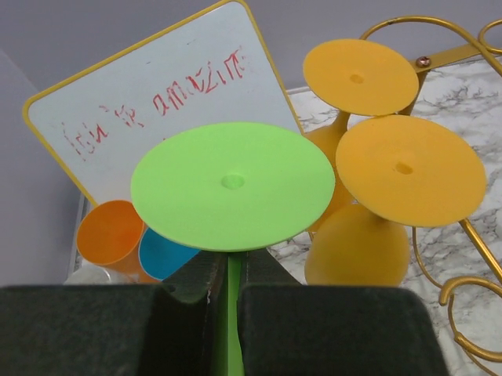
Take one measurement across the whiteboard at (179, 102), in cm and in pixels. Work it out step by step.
True size ≈ 34.7 cm
Opposite edges: (55, 158), (271, 61)
Size in the image = √((271 - 55)² + (158 - 61)²) = 237 px
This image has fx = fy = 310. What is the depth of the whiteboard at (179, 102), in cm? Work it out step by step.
Distance = focal length × true size / size in the image = 310 × 34.7 / 237 = 45.4 cm
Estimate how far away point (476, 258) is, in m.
0.457
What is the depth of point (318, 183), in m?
0.109
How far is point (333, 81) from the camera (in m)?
0.198
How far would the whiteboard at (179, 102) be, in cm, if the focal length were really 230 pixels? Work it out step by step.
Distance = focal length × true size / size in the image = 230 × 34.7 / 237 = 33.7 cm
